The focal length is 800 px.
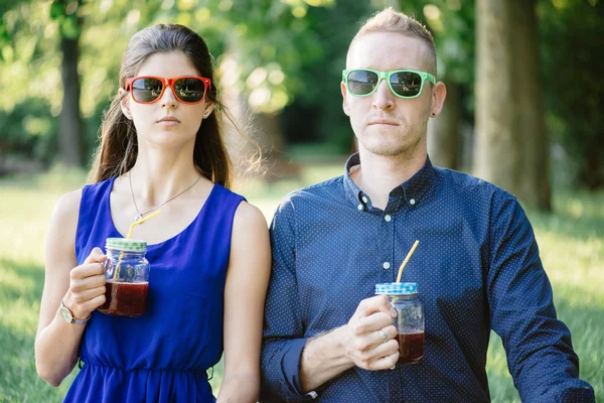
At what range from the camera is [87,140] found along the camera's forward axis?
32.0 metres

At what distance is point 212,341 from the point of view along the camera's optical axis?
324cm

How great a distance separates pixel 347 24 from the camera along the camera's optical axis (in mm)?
39375

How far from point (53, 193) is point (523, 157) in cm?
1020

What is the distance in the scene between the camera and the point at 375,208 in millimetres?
3258

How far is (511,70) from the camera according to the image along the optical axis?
1097 centimetres

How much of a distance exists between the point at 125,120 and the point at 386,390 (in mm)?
1733

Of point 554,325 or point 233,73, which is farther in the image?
point 233,73

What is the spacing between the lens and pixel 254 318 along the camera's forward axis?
3.25 m

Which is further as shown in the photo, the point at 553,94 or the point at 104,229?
the point at 553,94

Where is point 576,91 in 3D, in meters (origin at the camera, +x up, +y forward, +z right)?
(2.34, 16.95, 5.83)

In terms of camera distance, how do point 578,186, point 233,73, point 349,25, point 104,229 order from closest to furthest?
point 104,229 → point 233,73 → point 578,186 → point 349,25

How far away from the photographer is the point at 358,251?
3.22 metres

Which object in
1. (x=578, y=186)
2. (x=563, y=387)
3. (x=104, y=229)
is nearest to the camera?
(x=563, y=387)

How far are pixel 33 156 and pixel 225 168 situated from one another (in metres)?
30.4

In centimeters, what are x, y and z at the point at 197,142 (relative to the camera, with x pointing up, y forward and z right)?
(27, 372, -49)

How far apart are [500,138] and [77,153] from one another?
54.3ft

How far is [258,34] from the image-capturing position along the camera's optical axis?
12180 millimetres

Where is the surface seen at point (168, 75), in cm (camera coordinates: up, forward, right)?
(53, 335, -56)

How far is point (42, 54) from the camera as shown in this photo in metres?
21.5

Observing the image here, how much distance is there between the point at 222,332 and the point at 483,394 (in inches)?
42.8

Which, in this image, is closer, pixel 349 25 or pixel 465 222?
pixel 465 222

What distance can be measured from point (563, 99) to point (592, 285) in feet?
36.6
